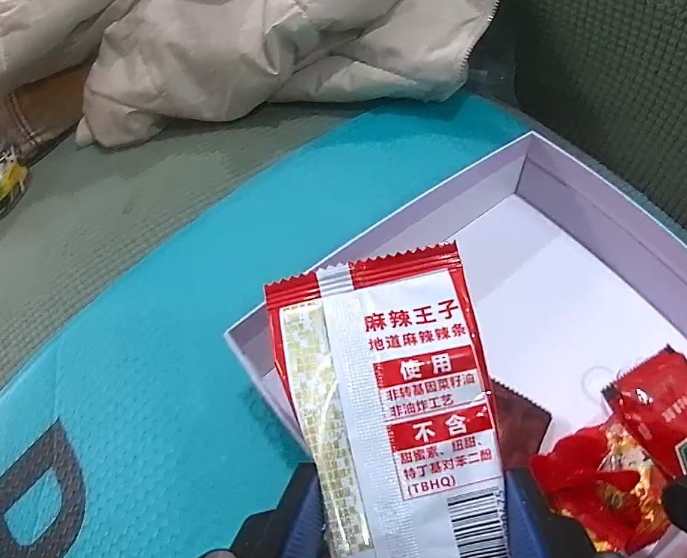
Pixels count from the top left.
Input: what depth is pixel (141, 151) at
(in centimetres)
Output: ~41.3 cm.
Input: Measure how far pixel (309, 203) and pixel (614, 196) are from each other. (in centimetres)
Output: ~20.1 cm.
Input: Which would the camera see as farther away: pixel (444, 549) or pixel (309, 203)?
Output: Pixel (309, 203).
Input: depth of pixel (280, 212)
(in centimetres)
Output: ~32.1 cm.
Input: Estimate the distance between the camera and pixel (614, 196). (in centimetres)
Output: ~23.6 cm.
